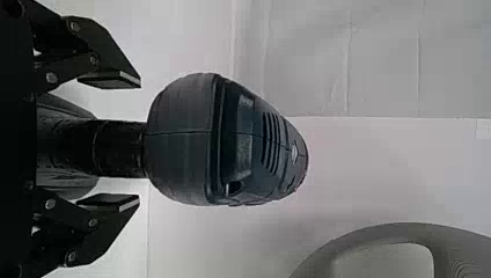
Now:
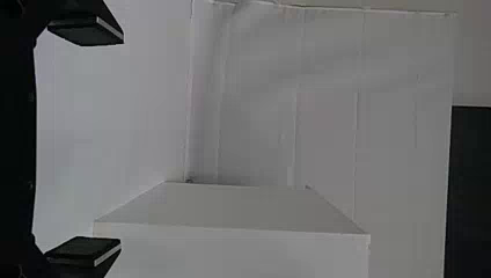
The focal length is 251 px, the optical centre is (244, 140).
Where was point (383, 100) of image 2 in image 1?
[451, 47]
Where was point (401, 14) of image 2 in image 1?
out of view
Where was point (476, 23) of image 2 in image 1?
out of view
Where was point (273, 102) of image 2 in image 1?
[322, 57]
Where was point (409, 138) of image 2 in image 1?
[486, 90]
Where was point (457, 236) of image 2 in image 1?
out of view
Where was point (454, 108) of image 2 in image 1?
out of view
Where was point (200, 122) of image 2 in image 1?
[244, 81]
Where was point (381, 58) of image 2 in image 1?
[447, 0]
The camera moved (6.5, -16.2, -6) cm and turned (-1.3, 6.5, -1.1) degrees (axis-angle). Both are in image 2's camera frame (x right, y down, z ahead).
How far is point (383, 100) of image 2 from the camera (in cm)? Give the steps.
Same point in image 1: (451, 47)
Lens distortion: small
Without the rotation = (451, 47) rotated by (1.3, -6.5, 1.1) degrees = (410, 52)
Shift in y = 52 − 100 = -48 px
Pixels from centre = 52 − 140 = -88 px
Depth = (focal length × move down − pixels from centre × move ahead) / shift = (251 × (-16.2) − (-88) × (-6)) / (-48) = (-4066.2 − 528) / (-48) = -4594.2 / (-48) = 95.7 cm
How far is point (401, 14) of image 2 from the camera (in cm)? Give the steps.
Same point in image 1: out of view, so can't triangulate
Depth ≈ 94.9 cm
